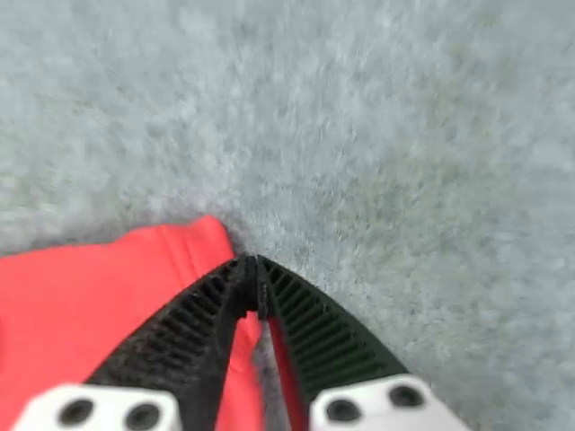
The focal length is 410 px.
From where the camera is, is the spot at pixel (x=455, y=364) the more distant one compared to the spot at pixel (x=36, y=406)? True or false?
True.
What is the depth value of the spot at pixel (x=378, y=83)? I need it in inches.
The spot at pixel (x=378, y=83) sits about 7.3 inches away.
I'd like the distance from the camera to the spot at pixel (x=26, y=55). I need it in inches.
The spot at pixel (x=26, y=55) sits about 6.7 inches away.
